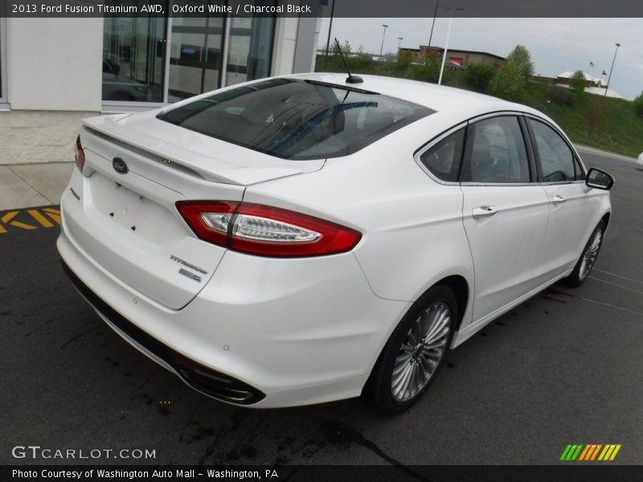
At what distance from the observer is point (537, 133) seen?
3801 millimetres

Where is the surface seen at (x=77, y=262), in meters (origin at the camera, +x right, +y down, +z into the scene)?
(-1.13, 0.10, 2.67)

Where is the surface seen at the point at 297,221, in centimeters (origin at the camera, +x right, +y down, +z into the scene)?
(-9, -7, 209)

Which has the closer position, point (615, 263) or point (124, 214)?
point (124, 214)

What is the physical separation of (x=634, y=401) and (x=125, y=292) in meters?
2.89

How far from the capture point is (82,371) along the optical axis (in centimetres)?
292

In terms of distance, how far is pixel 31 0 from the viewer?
638 cm

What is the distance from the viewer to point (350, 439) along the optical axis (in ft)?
8.73

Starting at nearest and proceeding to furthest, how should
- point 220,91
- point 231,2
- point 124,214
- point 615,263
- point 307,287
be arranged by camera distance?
1. point 307,287
2. point 124,214
3. point 220,91
4. point 615,263
5. point 231,2

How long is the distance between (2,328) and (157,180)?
167cm

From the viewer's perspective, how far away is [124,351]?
123 inches

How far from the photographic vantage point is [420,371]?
2920 millimetres

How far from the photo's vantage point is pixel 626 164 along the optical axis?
23781 millimetres

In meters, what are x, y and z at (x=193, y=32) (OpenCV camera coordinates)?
(-1.94, -3.16, 8.76)

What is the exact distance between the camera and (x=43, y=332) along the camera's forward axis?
3.24 metres

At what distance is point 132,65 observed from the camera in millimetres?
8156

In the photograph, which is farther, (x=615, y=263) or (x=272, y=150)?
(x=615, y=263)

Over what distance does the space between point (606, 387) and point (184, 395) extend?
8.11 ft

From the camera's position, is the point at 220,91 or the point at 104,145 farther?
the point at 220,91

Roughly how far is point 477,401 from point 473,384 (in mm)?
178

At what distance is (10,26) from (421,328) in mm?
6056

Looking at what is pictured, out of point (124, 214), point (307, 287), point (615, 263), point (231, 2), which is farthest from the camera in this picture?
point (231, 2)

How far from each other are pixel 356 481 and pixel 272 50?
870 centimetres
